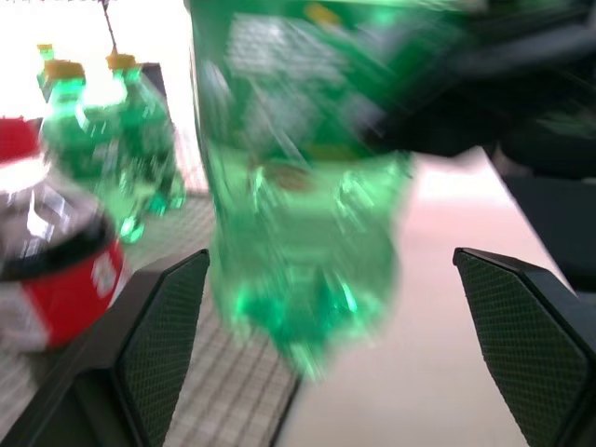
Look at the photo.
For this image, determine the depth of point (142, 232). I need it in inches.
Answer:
14.4 in
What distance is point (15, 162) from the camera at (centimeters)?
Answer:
15.0 cm
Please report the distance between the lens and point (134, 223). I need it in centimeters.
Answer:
34.8 cm
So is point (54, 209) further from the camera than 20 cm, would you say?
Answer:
no
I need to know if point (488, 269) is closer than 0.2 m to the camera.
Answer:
yes
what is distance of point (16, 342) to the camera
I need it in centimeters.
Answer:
16.9 cm
